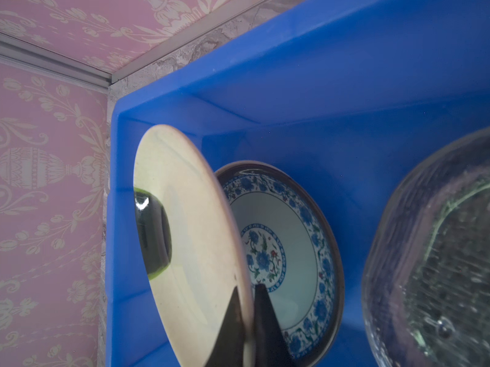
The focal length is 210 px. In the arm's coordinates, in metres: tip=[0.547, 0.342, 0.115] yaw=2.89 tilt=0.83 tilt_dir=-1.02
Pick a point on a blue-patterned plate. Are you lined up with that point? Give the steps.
Blue-patterned plate: at (294, 261)
Where the gripper would land if lowered vertically: (307, 260)
Gap right in the picture ~ -0.012 m
Gap up in the picture ~ -0.003 m
Picture right, in the arm's axes = (cos(yaw), sin(yaw)) = (cos(2.89), sin(2.89)) = (-0.969, 0.249)
Picture up, in the arm's axes = (-sin(yaw), cos(yaw)) = (-0.249, -0.969)
Move = gap right * picture right + gap up * picture up = -0.012 * (-0.969, 0.249) + (-0.003) * (-0.249, -0.969) = (0.012, 0.000) m
Target = tip + move = (0.547, 0.342) + (0.012, 0.000) = (0.559, 0.342) m
Distance to move = sqrt(0.012**2 + 0.000**2) = 0.012 m
Lined up (within 0.02 m)? 0.012 < 0.02, so yes
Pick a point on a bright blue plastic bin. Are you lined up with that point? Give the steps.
Bright blue plastic bin: at (349, 87)
Where the gripper would land if lowered vertically: (307, 260)
Gap right in the picture ~ 0.036 m
Gap up in the picture ~ 0.099 m
Picture right, in the arm's axes = (cos(yaw), sin(yaw)) = (cos(2.89), sin(2.89)) = (-0.969, 0.249)
Picture up, in the arm's axes = (-sin(yaw), cos(yaw)) = (-0.249, -0.969)
Move = gap right * picture right + gap up * picture up = 0.036 * (-0.969, 0.249) + 0.099 * (-0.249, -0.969) = (-0.060, -0.087) m
Target = tip + move = (0.547, 0.342) + (-0.060, -0.087) = (0.487, 0.255) m
Distance to move = sqrt((-0.060)**2 + (-0.087)**2) = 0.106 m
Lined up (within 0.02 m)? 0.106 >= 0.02, so no
